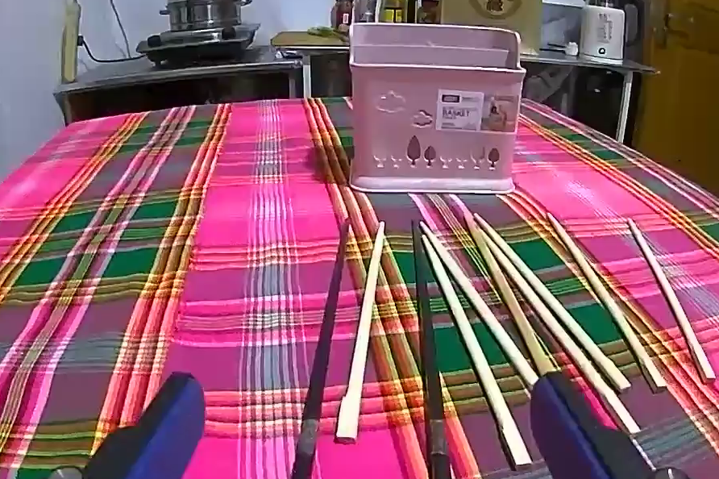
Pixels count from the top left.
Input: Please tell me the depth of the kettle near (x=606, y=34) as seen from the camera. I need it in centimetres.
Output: 127
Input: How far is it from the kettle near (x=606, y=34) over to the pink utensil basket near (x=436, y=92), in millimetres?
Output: 1216
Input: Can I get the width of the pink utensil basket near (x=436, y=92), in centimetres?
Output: 14
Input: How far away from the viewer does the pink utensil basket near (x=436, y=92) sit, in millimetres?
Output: 384
